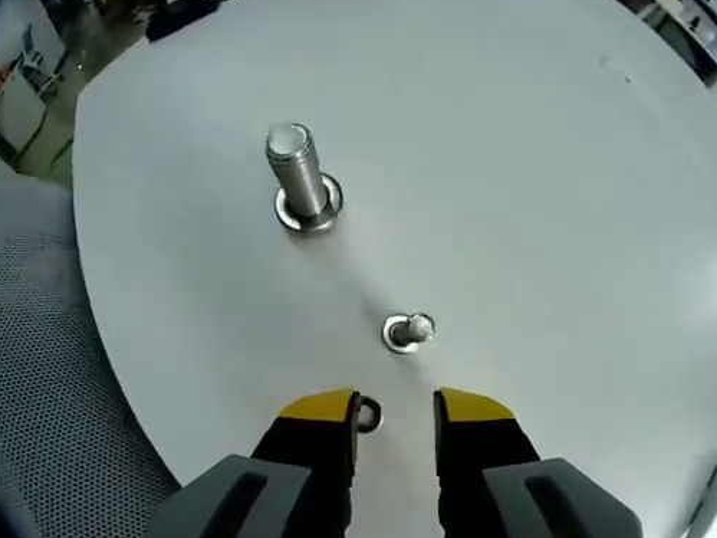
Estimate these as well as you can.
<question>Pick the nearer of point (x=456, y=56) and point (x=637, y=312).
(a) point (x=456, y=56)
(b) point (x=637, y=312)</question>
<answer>(b) point (x=637, y=312)</answer>
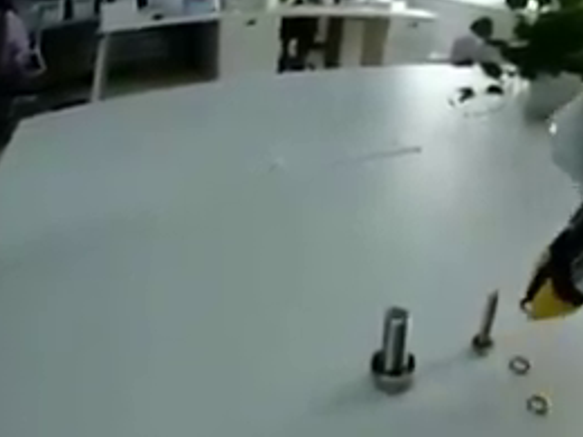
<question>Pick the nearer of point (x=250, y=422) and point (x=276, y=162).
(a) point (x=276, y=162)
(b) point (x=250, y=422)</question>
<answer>(b) point (x=250, y=422)</answer>
